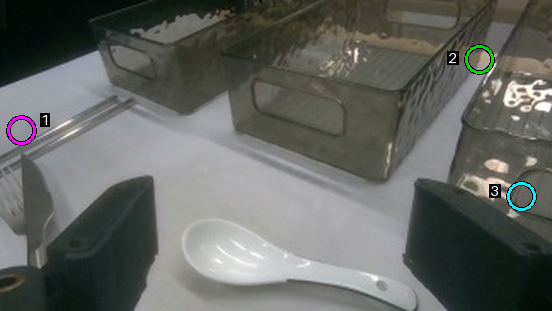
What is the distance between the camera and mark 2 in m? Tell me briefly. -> Around 0.439 m.
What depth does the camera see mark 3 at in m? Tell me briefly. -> Around 0.205 m.
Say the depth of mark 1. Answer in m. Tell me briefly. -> Somewhere near 0.376 m.
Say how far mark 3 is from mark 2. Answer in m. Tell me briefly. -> Just about 0.285 m.
